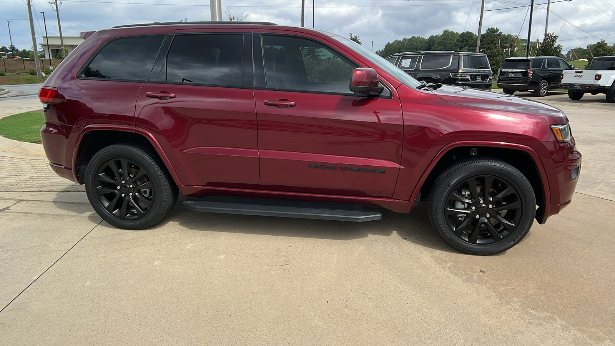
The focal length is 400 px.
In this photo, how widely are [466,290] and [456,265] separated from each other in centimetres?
38

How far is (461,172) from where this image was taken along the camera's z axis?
3.29 m

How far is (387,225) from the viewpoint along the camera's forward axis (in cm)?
409

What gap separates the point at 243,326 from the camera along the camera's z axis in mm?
2508

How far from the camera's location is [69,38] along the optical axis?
74688 mm

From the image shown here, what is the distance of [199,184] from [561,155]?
10.2 feet

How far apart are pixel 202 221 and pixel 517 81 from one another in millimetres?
18616

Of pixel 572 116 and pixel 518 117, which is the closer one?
pixel 518 117

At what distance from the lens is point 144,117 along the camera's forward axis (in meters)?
3.53

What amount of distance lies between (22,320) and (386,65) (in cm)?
341

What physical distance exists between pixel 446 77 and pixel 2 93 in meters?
24.0

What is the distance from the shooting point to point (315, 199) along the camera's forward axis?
359cm

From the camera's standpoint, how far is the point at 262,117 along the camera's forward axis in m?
3.36

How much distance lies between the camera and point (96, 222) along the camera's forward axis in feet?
13.6

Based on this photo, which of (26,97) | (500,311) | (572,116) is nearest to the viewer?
(500,311)

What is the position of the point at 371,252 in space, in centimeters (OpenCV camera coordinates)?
(56, 70, 348)

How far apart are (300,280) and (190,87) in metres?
1.91

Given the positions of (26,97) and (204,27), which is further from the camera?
(26,97)

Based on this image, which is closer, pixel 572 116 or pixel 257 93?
pixel 257 93

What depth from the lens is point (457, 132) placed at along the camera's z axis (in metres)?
3.17

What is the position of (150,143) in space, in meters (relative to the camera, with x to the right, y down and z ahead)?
(-1.43, -0.27, 3.62)

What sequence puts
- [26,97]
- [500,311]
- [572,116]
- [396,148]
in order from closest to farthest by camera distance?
1. [500,311]
2. [396,148]
3. [572,116]
4. [26,97]

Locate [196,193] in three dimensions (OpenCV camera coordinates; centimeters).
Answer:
(-106, 20, 379)
